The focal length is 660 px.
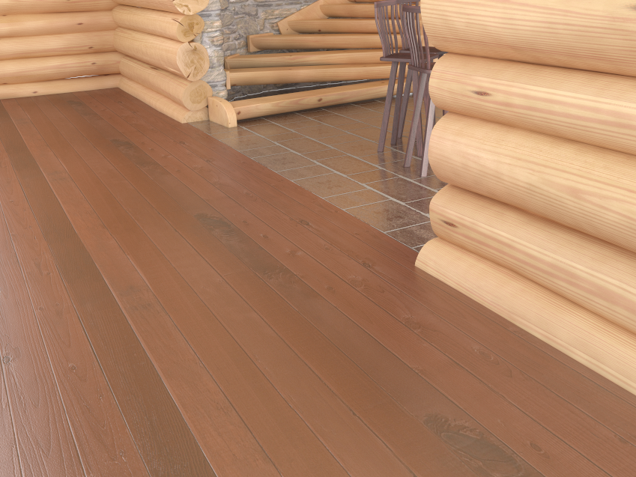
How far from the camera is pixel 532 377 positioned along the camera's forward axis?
2.78 m

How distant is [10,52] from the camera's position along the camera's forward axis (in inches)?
360

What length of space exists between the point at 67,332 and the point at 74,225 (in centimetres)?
153

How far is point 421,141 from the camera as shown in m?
5.92

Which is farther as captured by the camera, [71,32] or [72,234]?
[71,32]

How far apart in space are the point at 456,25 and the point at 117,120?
549 cm

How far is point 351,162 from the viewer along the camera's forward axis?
5860 mm

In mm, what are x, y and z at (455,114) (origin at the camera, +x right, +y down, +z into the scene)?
(735, -663, 3536)

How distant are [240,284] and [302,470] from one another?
1.51 metres

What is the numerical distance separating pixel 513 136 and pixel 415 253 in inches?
42.8

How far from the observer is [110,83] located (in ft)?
32.6

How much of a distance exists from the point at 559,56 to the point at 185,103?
5.32 m

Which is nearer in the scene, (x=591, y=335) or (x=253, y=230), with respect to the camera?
(x=591, y=335)

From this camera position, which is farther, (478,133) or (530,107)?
(478,133)

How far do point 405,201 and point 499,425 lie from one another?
8.39 feet

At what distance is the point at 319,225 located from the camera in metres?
4.46

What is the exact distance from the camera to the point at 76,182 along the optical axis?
18.1 feet

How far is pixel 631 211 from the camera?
254 centimetres

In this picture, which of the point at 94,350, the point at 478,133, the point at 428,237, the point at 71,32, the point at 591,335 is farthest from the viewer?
the point at 71,32

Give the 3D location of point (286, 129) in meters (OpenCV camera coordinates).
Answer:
(-0.34, -1.17, 7.11)

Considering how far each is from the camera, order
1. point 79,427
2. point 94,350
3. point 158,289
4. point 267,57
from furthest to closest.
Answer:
point 267,57
point 158,289
point 94,350
point 79,427

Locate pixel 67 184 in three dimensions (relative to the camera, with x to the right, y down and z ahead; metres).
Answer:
(-2.07, -0.45, 5.46)

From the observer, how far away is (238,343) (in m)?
3.09
